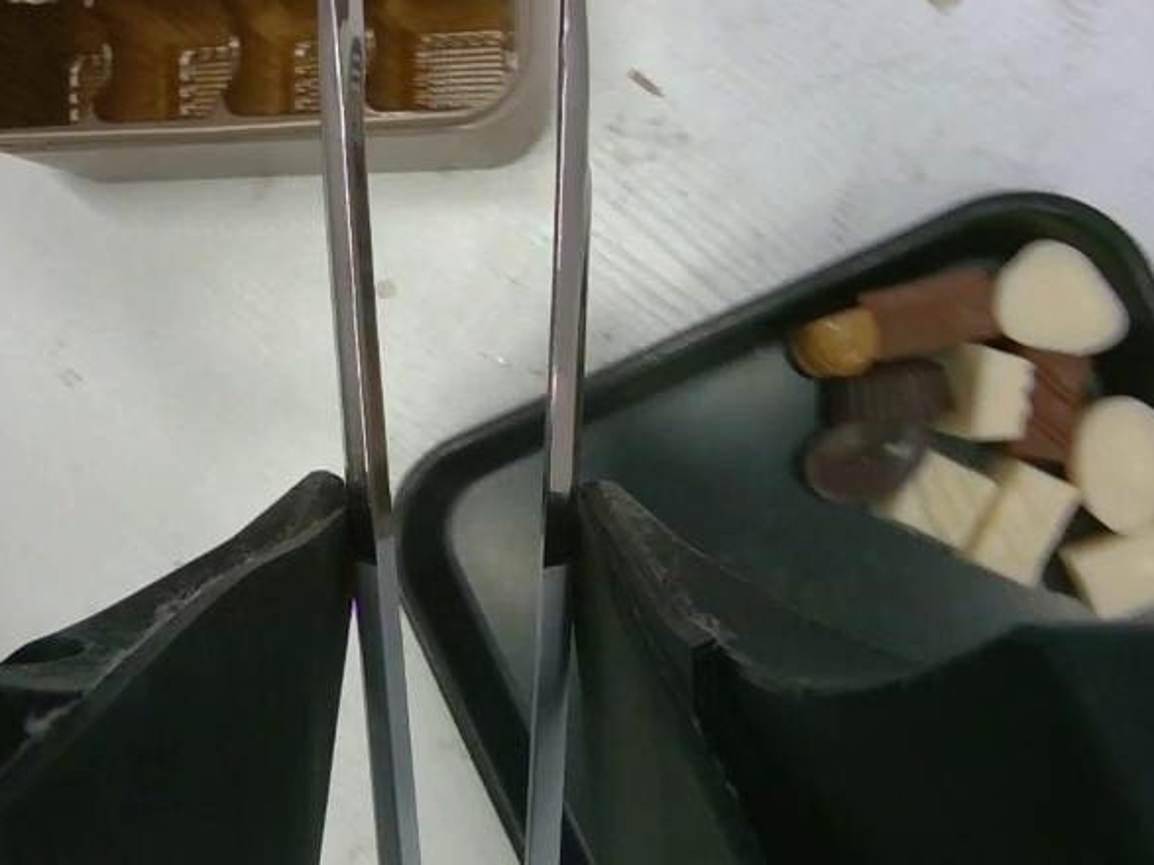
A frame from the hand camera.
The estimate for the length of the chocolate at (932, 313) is 3.4 cm.
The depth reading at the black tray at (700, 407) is 28.1 cm.
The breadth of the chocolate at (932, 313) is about 2.2 cm.
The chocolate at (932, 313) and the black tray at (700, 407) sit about 7.4 cm from each other.
